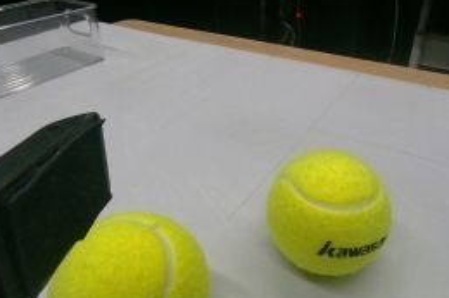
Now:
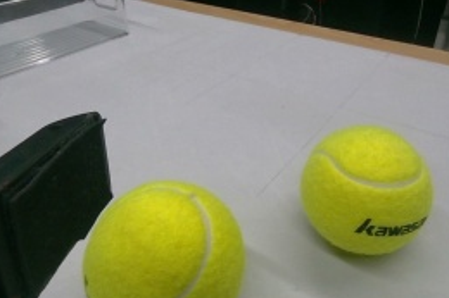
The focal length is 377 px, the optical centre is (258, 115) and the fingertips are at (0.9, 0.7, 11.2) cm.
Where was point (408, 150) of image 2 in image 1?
[366, 173]
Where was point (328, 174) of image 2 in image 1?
[290, 199]
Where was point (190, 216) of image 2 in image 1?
[152, 247]
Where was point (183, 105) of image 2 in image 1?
[157, 131]
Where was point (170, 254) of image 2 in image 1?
[131, 286]
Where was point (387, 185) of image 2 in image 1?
[345, 207]
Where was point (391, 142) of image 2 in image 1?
[349, 165]
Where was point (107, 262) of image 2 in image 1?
[69, 297]
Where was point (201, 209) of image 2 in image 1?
[163, 239]
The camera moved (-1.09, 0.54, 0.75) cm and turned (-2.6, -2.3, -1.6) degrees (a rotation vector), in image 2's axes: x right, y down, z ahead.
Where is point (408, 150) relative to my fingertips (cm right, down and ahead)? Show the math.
Match in image 1: (366, 173)
Lens distortion: small
With the camera's turn undone = (366, 173) rotated by (2.6, 2.3, 1.6) degrees = (380, 159)
Disparity in x = 380 - 408 = -28 px
Pixels from centre = 380 - 258 = 122 px
Depth = (focal length * move right - pixels from centre * move ahead) / disparity = (377 * (-1.09) - 122 * 0.75) / (-28) = (-410.93 - 91.5) / (-28) = -502.43 / (-28) = 17.9 cm
Right of the camera = (x - centre x) * depth / focal length = (408 - 258) * 17.9 / 377 = 7.1 cm
Down from the camera = (y - centre y) * depth / focal length = (150 - 115) * 17.9 / 377 = 1.7 cm
Offset = (right, down, depth) - fingertips = (7.1, 1.7, 17.9) - (0.9, 0.7, 11.2) = (6.2, 1.0, 6.7) cm
Between the fingers? no
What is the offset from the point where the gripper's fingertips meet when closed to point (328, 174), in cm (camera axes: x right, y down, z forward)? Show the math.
Match in image 1: (290, 199)
Lens distortion: small
With the camera's turn undone = (290, 199) rotated by (2.6, 2.3, 1.6) degrees = (303, 183)
Disparity in x = 303 - 328 = -25 px
Pixels from centre = 303 - 258 = 45 px
Depth = (focal length * move right - pixels from centre * move ahead) / disparity = (377 * (-1.09) - 45 * 0.75) / (-25) = (-410.93 - 33.75) / (-25) = -444.68 / (-25) = 17.8 cm
Right of the camera = (x - centre x) * depth / focal length = (328 - 258) * 17.8 / 377 = 3.3 cm
Down from the camera = (y - centre y) * depth / focal length = (174 - 115) * 17.8 / 377 = 2.8 cm
Offset = (right, down, depth) - fingertips = (3.3, 2.8, 17.8) - (0.9, 0.7, 11.2) = (2.4, 2.1, 6.6) cm
Between the fingers? no
